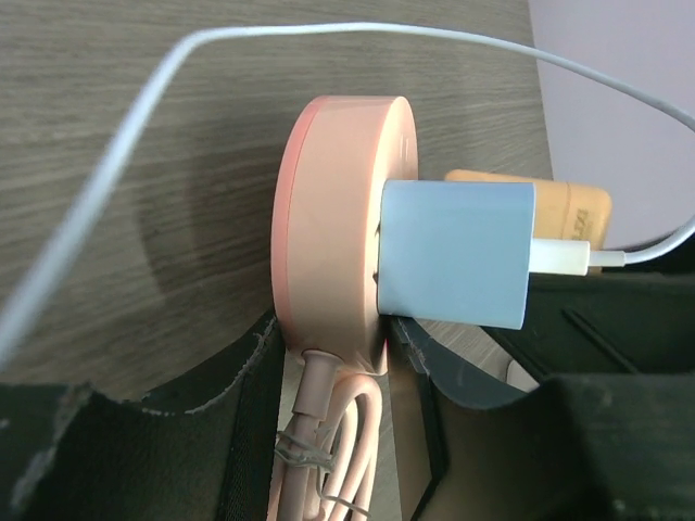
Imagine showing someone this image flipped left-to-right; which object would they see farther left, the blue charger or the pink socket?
The blue charger.

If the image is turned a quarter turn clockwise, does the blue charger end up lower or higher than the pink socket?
Lower.

